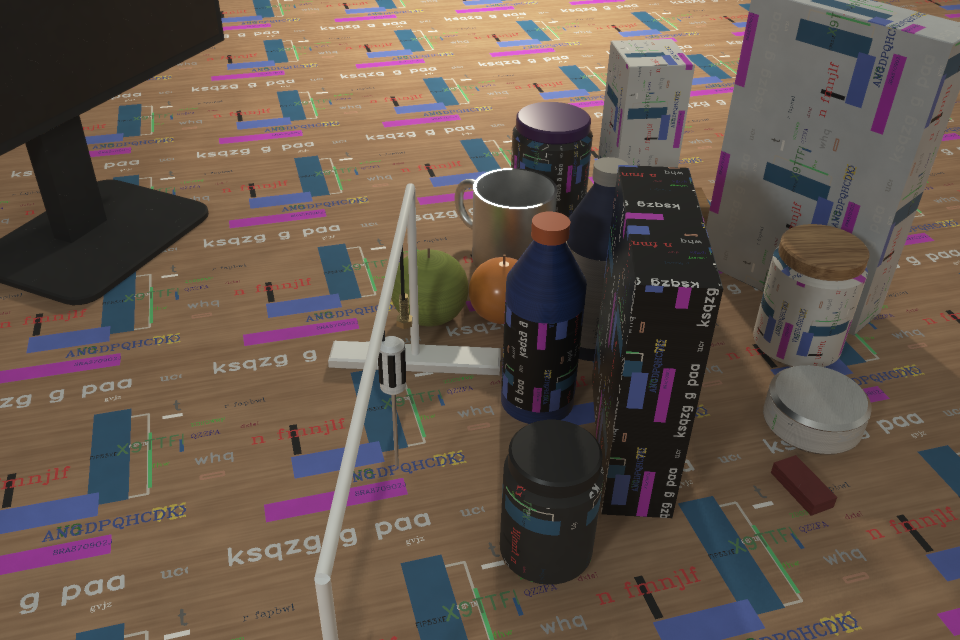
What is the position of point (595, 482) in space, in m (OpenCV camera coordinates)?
(0.078, 0.110, 0.609)

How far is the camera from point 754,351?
34.57 inches

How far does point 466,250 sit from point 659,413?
16.72 inches

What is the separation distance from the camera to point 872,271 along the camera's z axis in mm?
856

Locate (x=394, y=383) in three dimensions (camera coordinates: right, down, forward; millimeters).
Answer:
(-59, 44, 617)

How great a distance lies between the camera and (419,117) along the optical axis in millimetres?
1296

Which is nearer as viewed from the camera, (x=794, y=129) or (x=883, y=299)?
(x=794, y=129)

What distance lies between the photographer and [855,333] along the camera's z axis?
90.1 cm

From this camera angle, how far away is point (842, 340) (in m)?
0.84

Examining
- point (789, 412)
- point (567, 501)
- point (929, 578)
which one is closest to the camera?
point (567, 501)

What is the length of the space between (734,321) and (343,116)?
0.66m

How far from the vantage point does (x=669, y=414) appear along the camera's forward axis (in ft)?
2.10

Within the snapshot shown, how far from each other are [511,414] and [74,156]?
21.83 inches

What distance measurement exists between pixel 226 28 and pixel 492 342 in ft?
3.23

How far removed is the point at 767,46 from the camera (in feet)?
2.75

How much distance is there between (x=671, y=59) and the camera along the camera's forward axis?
35.83 inches

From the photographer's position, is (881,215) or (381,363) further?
(881,215)
